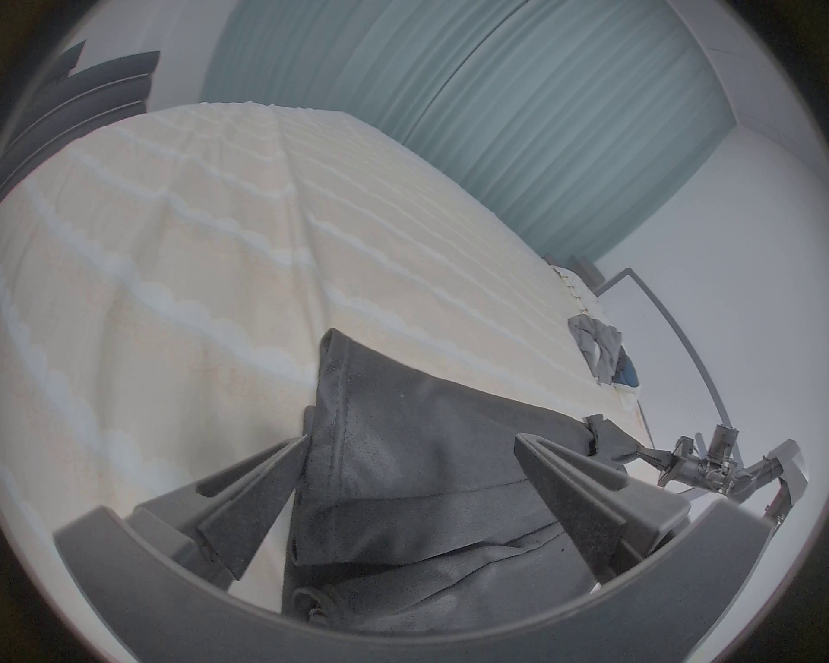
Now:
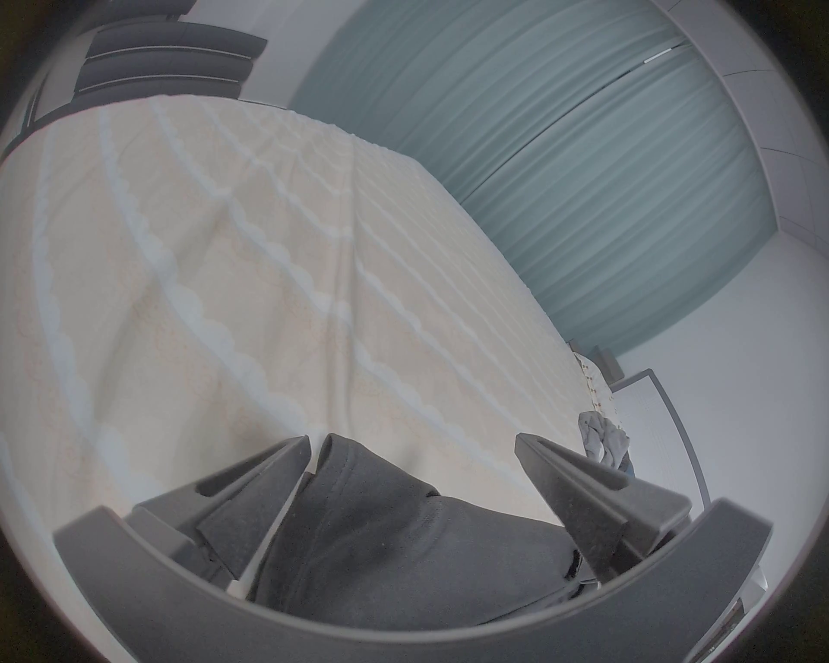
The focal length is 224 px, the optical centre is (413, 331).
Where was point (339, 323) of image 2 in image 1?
[304, 269]
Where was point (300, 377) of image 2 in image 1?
[281, 326]
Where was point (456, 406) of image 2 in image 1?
[441, 323]
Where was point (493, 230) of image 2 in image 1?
[443, 162]
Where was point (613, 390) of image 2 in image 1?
[597, 294]
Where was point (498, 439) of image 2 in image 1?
[491, 348]
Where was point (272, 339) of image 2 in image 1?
[244, 300]
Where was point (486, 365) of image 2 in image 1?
[463, 284]
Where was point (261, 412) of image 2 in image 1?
[251, 366]
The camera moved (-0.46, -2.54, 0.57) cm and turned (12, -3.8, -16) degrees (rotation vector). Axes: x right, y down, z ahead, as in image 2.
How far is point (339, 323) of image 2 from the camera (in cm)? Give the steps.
In image 1: (304, 269)
Lens distortion: too large to triangulate
Depth ≈ 15.8 cm
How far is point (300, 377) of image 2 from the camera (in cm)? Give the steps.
In image 1: (281, 326)
Lens distortion: too large to triangulate
Depth ≈ 12.5 cm
